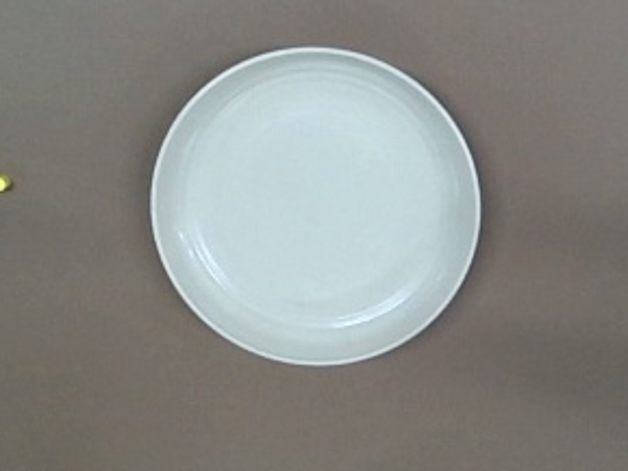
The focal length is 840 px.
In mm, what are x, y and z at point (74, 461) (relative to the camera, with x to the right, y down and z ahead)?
(-165, 156, 603)

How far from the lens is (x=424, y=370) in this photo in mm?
556

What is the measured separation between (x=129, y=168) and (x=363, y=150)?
0.150 m

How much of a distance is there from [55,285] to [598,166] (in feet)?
1.175

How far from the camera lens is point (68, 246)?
1.834 feet

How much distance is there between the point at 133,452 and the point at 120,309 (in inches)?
4.14

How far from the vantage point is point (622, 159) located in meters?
0.505

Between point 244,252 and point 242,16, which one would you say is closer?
point 242,16

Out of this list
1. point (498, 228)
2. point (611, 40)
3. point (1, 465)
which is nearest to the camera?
point (611, 40)

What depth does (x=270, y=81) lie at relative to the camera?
19.77 inches

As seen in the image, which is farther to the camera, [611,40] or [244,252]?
[244,252]

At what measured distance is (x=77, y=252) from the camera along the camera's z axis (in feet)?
1.836

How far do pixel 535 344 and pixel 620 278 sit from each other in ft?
0.226

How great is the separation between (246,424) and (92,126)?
222mm

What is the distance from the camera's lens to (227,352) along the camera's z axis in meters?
0.568

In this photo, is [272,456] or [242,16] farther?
[272,456]

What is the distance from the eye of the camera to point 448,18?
0.492 meters

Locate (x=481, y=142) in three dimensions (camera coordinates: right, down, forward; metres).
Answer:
(0.103, -0.058, 0.511)

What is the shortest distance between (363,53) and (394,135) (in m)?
0.053

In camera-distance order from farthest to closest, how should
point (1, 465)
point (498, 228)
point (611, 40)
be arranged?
point (1, 465) > point (498, 228) > point (611, 40)

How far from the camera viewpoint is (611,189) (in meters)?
0.510

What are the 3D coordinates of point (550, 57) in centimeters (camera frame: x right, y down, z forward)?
(14.2, -10.7, 49.2)

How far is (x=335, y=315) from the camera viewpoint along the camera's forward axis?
1.790 ft
